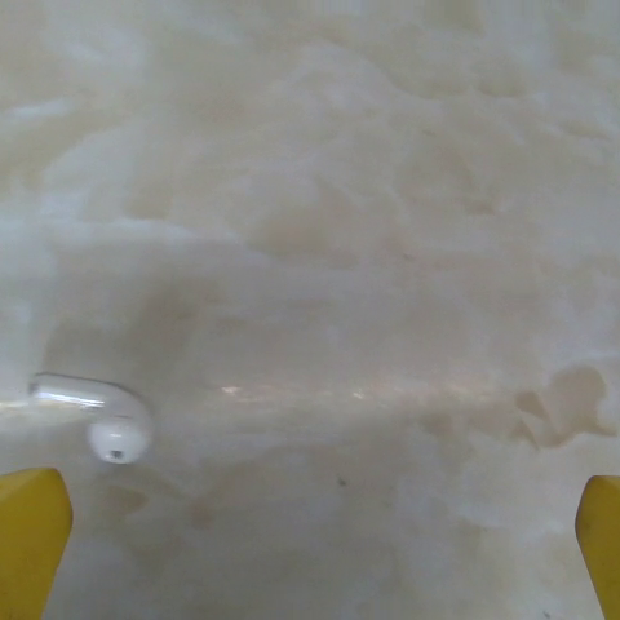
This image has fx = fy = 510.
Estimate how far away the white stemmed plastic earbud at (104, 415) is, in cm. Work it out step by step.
Actual span ≈ 3.0 cm
Endpoints: (60, 375), (145, 451)
Span in the image = √((145 − 60)² + (451 − 375)²) = 114 px
Distance from the camera = focal length × actual span / span in the image = 510 × 3.0 / 114 = 13.4 cm
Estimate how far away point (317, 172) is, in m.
0.160
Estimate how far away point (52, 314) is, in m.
0.134
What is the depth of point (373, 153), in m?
0.167
